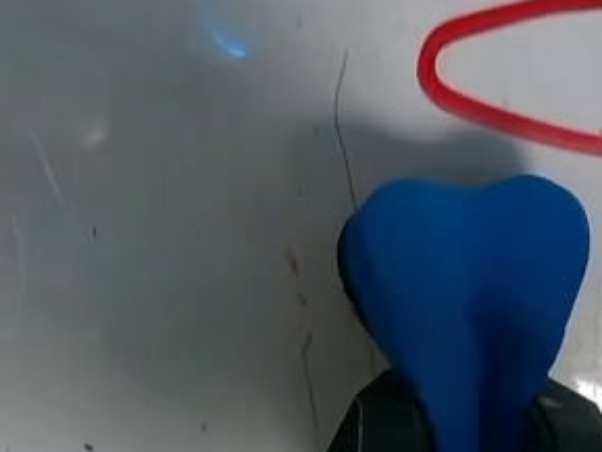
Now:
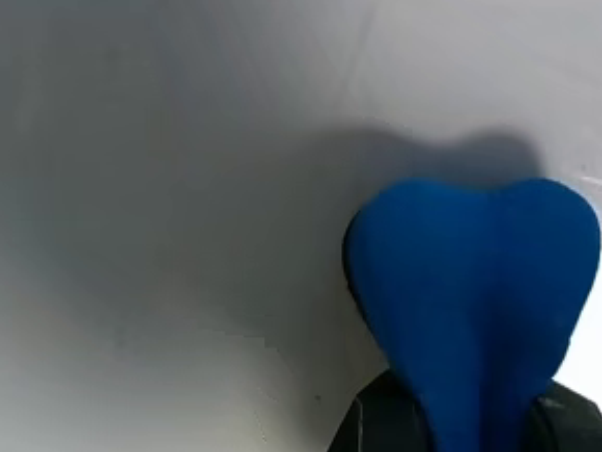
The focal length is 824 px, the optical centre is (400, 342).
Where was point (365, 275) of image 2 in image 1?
on the gripper
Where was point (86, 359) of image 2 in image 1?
out of view
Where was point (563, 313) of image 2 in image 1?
on the gripper
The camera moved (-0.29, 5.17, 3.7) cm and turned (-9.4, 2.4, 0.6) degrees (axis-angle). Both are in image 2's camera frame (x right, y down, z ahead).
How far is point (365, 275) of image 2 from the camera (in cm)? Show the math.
Match in image 1: it moves with the camera, so can't triangulate
Estimated depth ≈ 10.7 cm
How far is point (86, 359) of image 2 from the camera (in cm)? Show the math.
Match in image 1: out of view, so can't triangulate
Estimated depth ≈ 12.2 cm
